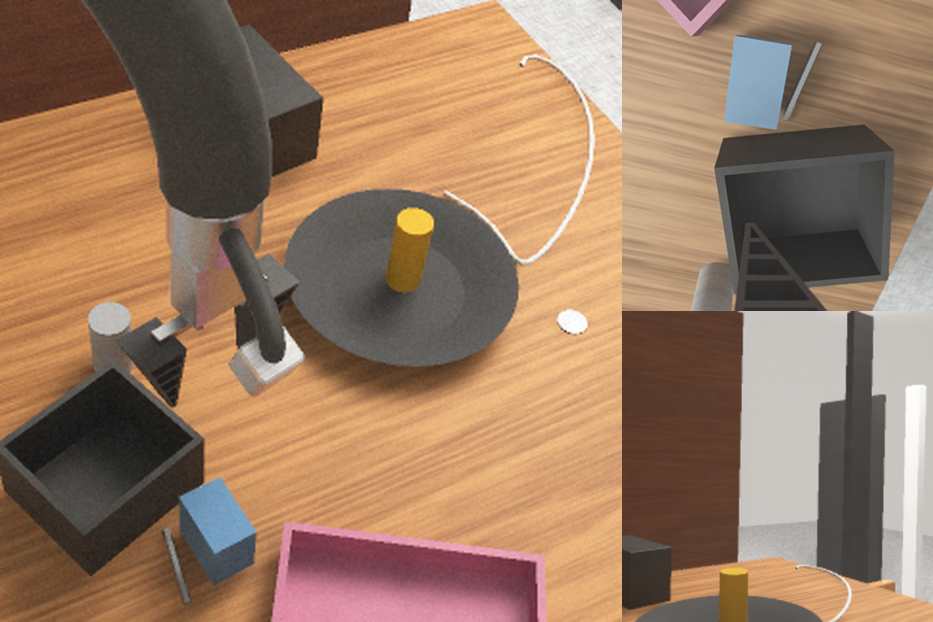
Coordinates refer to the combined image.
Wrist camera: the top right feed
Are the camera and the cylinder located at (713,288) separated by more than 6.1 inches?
Yes.
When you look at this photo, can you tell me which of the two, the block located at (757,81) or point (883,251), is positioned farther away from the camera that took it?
Point (883,251).
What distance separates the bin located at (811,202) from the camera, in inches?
Around 11.0 inches.
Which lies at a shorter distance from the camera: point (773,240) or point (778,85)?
Point (778,85).
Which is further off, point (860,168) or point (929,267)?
Point (929,267).
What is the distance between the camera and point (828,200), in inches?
Around 11.0 inches.
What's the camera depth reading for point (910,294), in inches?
Around 45.0 inches.
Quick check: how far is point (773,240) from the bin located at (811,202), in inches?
Around 1.8 inches.
